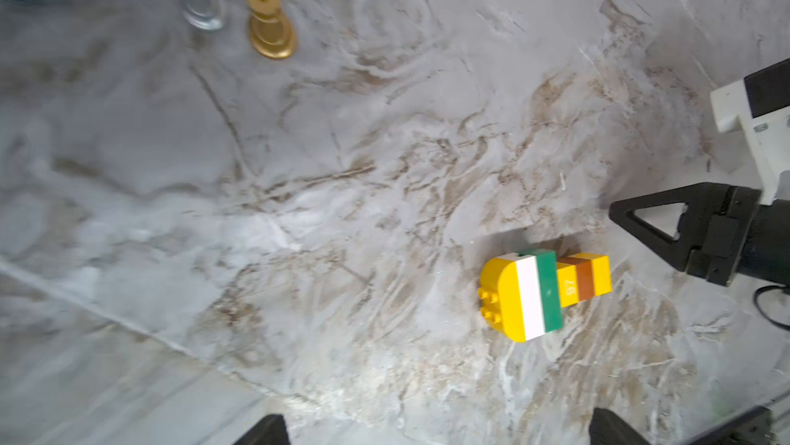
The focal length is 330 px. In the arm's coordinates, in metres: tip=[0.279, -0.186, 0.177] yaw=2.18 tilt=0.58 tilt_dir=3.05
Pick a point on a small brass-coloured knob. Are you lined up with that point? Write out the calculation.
Small brass-coloured knob: at (271, 31)
Going straight down, the gripper lands at: (354, 306)
Error right in the picture ≈ -0.051 m
Error up in the picture ≈ 0.170 m
Picture right, in the arm's axes = (cos(yaw), sin(yaw)) = (cos(2.18), sin(2.18)) = (-0.572, 0.820)
Picture up, in the arm's axes = (-sin(yaw), cos(yaw)) = (-0.820, -0.572)
Move = error right × picture right + error up × picture up = -0.051 × (-0.572, 0.820) + 0.170 × (-0.820, -0.572) = (-0.110, -0.139) m
Target = tip + move = (0.279, -0.186) + (-0.110, -0.139) = (0.169, -0.325) m
Distance to move = √((-0.110)² + (-0.139)²) = 0.177 m
Lined up (within 0.02 m)? 0.177 ≥ 0.02, so no
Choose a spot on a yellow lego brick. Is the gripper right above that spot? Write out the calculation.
Yellow lego brick: at (600, 261)
Going straight down, the gripper lands at: (354, 306)
Error right in the picture ≈ 0.212 m
Error up in the picture ≈ 0.028 m
Picture right, in the arm's axes = (cos(yaw), sin(yaw)) = (cos(2.18), sin(2.18)) = (-0.572, 0.820)
Picture up, in the arm's axes = (-sin(yaw), cos(yaw)) = (-0.820, -0.572)
Move = error right × picture right + error up × picture up = 0.212 × (-0.572, 0.820) + 0.028 × (-0.820, -0.572) = (-0.144, 0.158) m
Target = tip + move = (0.279, -0.186) + (-0.144, 0.158) = (0.135, -0.028) m
Distance to move = √((-0.144)² + 0.158²) = 0.214 m
Lined up (within 0.02 m)? 0.214 ≥ 0.02, so no
